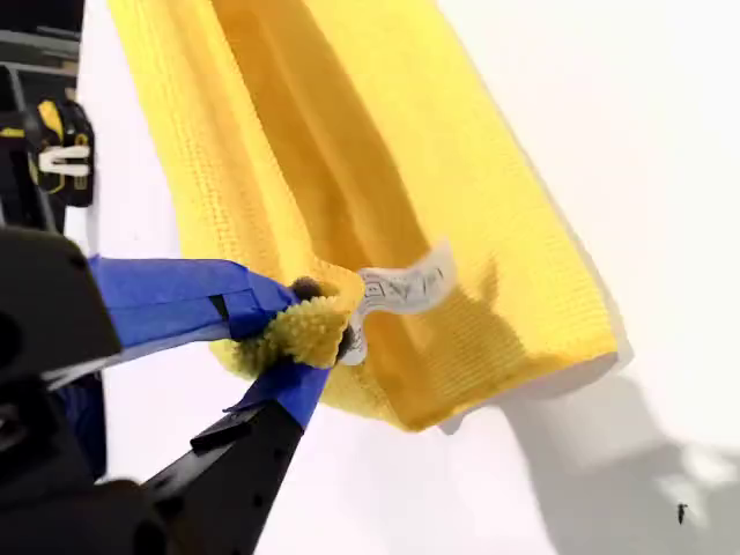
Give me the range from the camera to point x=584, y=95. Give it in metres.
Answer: 0.151 m
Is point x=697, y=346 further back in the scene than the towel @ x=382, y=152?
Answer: no
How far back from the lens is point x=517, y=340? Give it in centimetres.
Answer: 15.7 cm
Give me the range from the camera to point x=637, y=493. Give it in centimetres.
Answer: 14.8 cm
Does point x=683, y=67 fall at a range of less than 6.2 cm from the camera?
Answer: no
